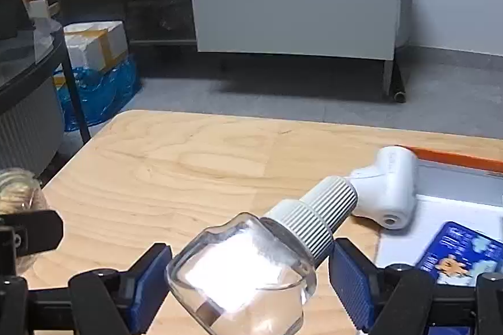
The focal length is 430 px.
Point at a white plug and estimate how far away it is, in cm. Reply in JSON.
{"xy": [387, 198], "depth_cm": 30.1}
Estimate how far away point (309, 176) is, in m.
0.392
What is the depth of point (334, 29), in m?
1.107
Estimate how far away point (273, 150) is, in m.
0.431
